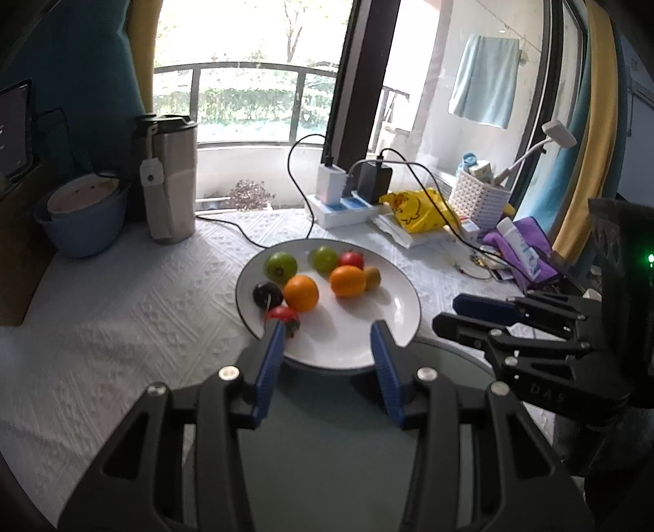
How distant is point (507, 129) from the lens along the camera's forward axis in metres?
1.08

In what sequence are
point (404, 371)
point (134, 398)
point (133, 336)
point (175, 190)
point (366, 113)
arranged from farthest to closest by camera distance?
point (366, 113)
point (175, 190)
point (133, 336)
point (134, 398)
point (404, 371)

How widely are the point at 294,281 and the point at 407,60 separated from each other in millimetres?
2189

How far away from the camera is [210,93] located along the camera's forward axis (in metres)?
1.30

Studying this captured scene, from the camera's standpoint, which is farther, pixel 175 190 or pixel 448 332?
pixel 175 190

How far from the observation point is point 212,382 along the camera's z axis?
2.82 inches

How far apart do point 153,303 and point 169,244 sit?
0.10 meters

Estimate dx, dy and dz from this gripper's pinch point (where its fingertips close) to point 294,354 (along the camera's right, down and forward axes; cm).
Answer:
(-2.5, 4.0, 6.8)

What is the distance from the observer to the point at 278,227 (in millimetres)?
363

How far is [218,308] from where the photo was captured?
22.8 centimetres

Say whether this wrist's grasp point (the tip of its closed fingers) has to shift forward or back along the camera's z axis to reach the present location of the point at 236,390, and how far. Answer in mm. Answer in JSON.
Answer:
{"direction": "back", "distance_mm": 58}

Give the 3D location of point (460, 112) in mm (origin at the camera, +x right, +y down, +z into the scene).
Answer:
(903, -1010, 1259)

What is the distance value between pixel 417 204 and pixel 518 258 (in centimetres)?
21.1

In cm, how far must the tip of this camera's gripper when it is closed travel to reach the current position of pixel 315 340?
9.1

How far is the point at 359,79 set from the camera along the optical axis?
0.42 meters

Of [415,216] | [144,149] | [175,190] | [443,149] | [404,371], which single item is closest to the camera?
[404,371]

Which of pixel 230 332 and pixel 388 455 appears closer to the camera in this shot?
pixel 388 455

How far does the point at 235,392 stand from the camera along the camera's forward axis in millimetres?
72

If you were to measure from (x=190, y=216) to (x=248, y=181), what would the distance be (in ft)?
4.64

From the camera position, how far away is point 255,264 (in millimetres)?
249

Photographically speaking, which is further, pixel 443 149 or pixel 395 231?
pixel 443 149

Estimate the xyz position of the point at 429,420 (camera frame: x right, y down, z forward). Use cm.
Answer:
(2.9, 4.4, 5.6)

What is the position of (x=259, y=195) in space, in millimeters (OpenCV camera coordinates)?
(-433, -458, 1582)

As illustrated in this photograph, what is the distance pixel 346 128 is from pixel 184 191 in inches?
13.69

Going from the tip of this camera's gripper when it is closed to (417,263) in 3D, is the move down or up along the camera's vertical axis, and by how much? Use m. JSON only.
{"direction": "up", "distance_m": 0.036}

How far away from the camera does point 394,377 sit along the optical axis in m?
0.08

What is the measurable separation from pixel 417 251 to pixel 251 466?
1.141ft
